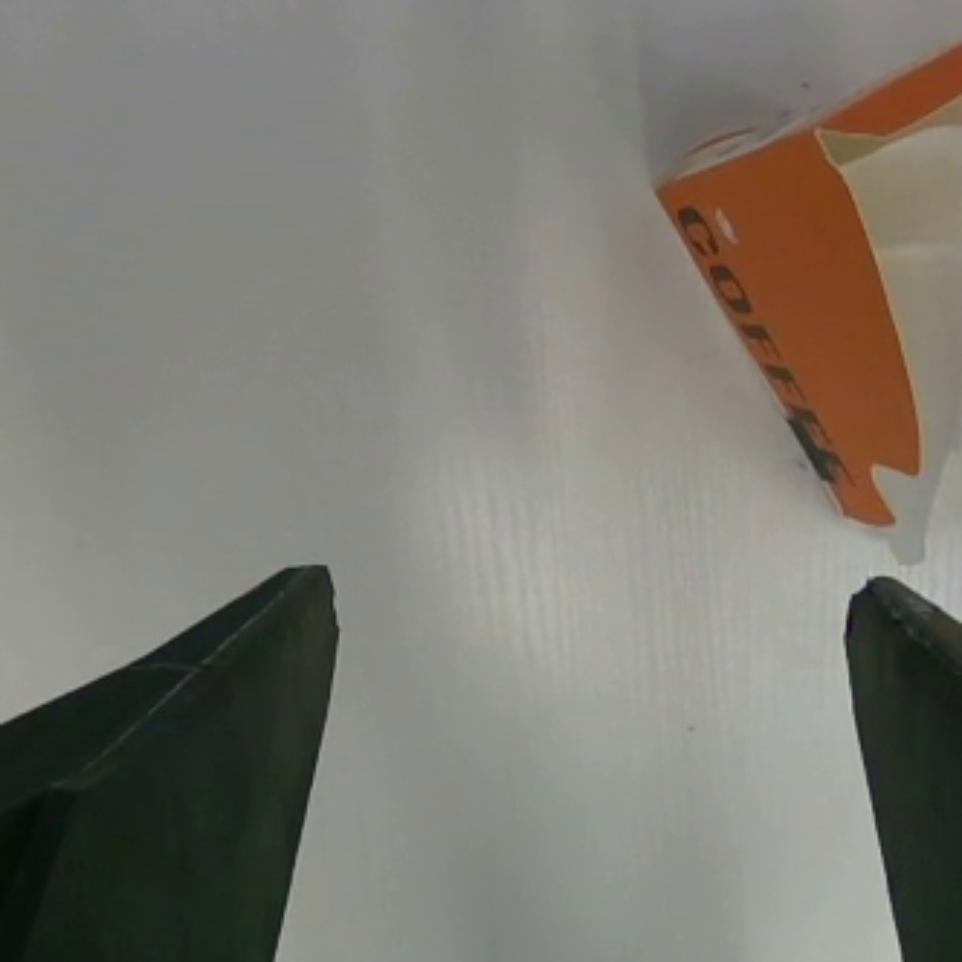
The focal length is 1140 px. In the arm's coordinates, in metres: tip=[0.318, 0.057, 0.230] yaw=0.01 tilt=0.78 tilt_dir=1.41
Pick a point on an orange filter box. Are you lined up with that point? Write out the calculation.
Orange filter box: at (919, 183)
Going straight down, the gripper lands at: (479, 456)
Gap right in the picture: about 0.087 m
Gap up in the picture: about 0.068 m
Picture right, in the arm's axes = (cos(yaw), sin(yaw)) = (cos(0.01), sin(0.01)) = (1.000, 0.010)
Picture up, in the arm's axes = (-sin(yaw), cos(yaw)) = (-0.010, 1.000)
Move = gap right * picture right + gap up * picture up = 0.087 * (1.000, 0.010) + 0.068 * (-0.010, 1.000) = (0.086, 0.069) m
Target = tip + move = (0.318, 0.057) + (0.086, 0.069) = (0.404, 0.126) m
Distance to move = sqrt(0.086^2 + 0.069^2) = 0.110 m
Lined up (within 0.02 m)? 0.110 >= 0.02, so no
